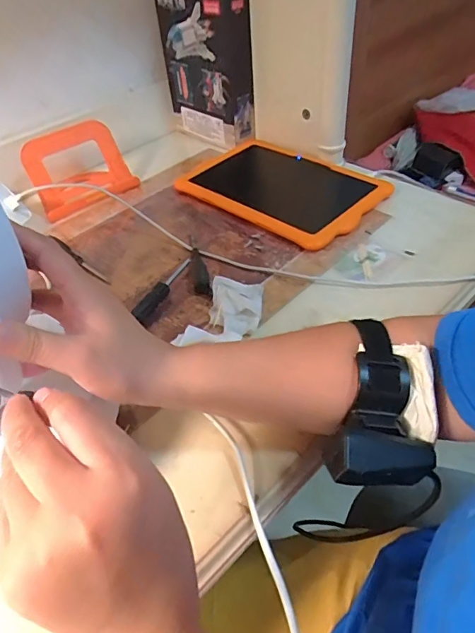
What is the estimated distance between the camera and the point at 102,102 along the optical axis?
2.479ft

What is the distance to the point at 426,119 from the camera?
1.311m

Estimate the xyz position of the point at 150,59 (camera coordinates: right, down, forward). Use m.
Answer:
(-0.143, -0.421, 0.757)

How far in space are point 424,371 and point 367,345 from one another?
0.041 m

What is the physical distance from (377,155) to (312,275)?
91.8 cm

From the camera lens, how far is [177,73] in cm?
76.0

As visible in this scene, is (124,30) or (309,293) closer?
(309,293)

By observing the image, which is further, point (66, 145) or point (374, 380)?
point (66, 145)

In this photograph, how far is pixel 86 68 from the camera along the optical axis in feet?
2.340

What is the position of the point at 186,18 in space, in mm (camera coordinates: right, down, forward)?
(-75, -436, 676)

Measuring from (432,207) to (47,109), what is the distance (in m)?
0.581

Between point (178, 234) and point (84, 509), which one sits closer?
point (84, 509)

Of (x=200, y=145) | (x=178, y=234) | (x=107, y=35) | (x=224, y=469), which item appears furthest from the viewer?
(x=200, y=145)

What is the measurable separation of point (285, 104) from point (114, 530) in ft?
2.209

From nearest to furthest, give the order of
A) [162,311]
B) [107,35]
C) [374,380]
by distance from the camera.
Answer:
1. [374,380]
2. [162,311]
3. [107,35]

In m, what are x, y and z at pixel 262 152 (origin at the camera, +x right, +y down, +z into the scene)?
(0.040, -0.261, 0.737)

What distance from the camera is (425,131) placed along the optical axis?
1307mm

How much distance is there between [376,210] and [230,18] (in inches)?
13.20

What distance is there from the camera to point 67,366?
26.2cm

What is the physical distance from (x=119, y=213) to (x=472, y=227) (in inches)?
18.26

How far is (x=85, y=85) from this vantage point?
72.5cm

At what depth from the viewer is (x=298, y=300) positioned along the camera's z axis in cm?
49.1

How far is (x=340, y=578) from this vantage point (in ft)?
1.389
